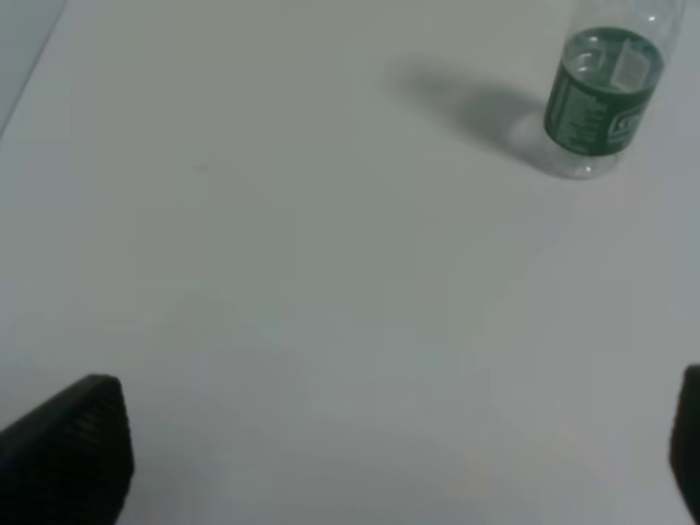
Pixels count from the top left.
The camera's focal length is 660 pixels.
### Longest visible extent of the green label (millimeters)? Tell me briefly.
Roughly 80 millimetres at its longest.

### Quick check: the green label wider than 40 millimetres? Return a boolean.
True

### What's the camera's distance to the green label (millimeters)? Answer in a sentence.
I'd say 387 millimetres.

